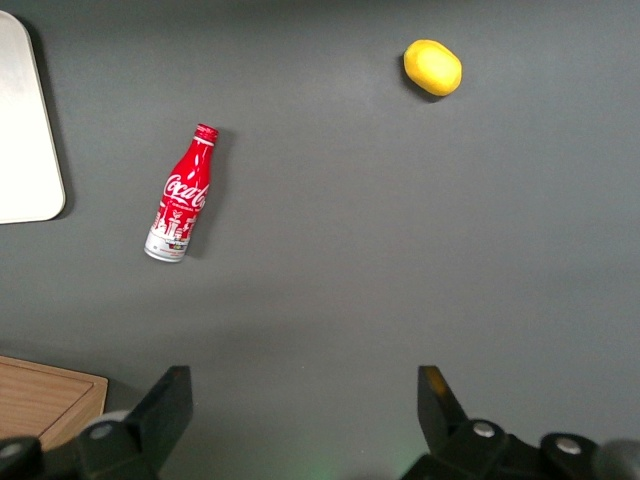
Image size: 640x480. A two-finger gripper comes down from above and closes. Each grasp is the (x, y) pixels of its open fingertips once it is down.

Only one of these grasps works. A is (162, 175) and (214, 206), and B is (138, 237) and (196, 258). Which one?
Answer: A

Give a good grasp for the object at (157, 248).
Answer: [[162, 184], [212, 205]]

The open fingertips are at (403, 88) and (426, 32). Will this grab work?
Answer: Yes

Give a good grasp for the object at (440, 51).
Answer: [[420, 97], [445, 43]]

